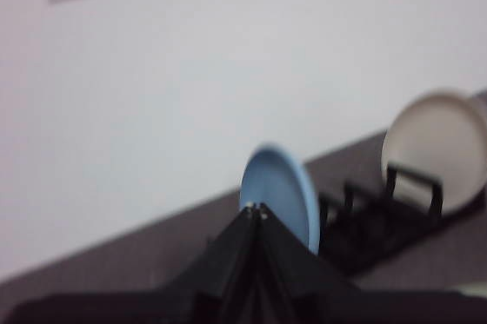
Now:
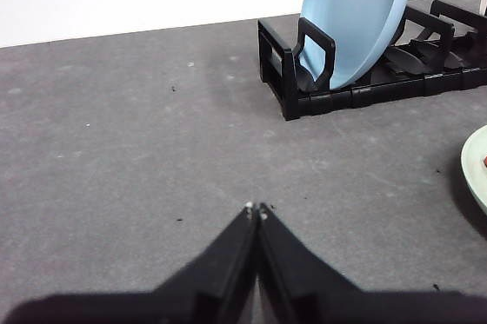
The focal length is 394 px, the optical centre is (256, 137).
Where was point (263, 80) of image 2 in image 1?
hidden
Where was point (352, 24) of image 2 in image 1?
hidden
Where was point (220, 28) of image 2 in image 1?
[172, 226]
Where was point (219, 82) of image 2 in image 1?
hidden
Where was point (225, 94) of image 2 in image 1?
hidden
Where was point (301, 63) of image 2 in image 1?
hidden
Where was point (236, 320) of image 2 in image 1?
on the gripper
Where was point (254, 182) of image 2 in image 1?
out of view
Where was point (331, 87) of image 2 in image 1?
hidden
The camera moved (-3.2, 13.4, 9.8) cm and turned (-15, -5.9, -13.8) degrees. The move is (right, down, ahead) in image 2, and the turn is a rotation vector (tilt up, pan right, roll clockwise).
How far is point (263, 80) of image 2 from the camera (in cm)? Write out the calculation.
Same point in image 1: hidden, so can't triangulate
Estimated depth ≈ 51.9 cm
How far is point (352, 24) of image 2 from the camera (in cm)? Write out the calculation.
Same point in image 1: hidden, so can't triangulate
Estimated depth ≈ 45.1 cm
